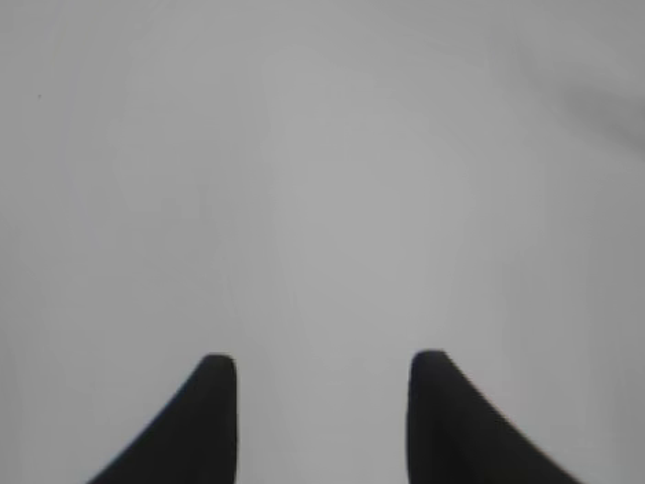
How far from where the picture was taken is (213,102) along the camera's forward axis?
535 mm

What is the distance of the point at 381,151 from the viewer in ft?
1.632

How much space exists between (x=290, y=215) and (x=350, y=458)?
0.557ft

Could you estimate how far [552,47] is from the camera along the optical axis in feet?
1.884

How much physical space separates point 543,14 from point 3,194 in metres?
0.476

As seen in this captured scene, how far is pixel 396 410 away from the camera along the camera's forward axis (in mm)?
371

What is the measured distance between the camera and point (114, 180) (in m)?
0.482

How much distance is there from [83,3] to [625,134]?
49.0cm

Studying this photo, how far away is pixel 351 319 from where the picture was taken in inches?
16.03

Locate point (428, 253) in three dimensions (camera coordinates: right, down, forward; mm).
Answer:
(68, 7, 438)

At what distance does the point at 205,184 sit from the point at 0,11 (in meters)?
0.317

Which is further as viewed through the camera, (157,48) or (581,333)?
(157,48)

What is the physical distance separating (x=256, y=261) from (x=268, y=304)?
34 millimetres

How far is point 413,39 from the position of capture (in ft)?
1.924

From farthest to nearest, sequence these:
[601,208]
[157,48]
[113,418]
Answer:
[157,48], [601,208], [113,418]

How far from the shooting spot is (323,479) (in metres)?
0.348

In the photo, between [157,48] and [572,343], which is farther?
[157,48]

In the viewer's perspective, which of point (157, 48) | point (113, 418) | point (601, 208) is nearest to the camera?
point (113, 418)

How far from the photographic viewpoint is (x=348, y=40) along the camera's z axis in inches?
23.10

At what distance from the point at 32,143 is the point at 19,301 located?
0.147m

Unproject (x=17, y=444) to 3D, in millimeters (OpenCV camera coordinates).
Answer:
(-159, 106, 359)

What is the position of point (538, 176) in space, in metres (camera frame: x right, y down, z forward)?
(0.152, -0.046, 0.479)

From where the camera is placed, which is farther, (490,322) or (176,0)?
(176,0)
